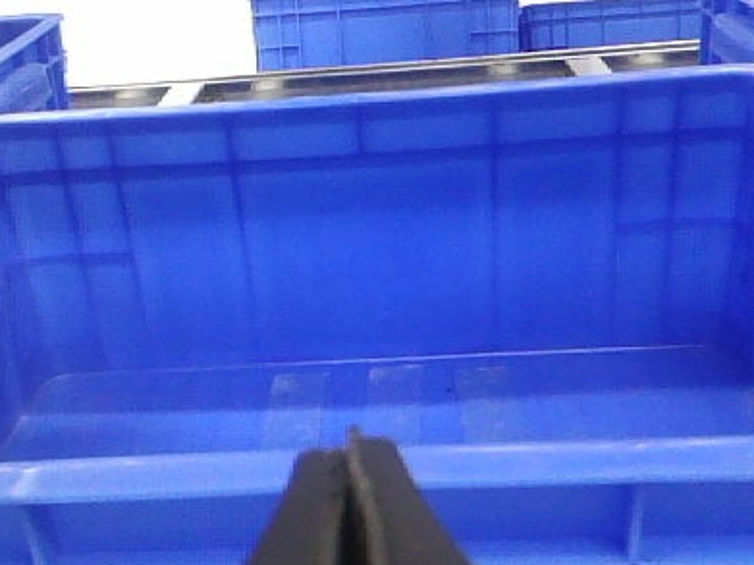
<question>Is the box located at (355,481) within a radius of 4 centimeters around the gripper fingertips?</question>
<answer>yes</answer>
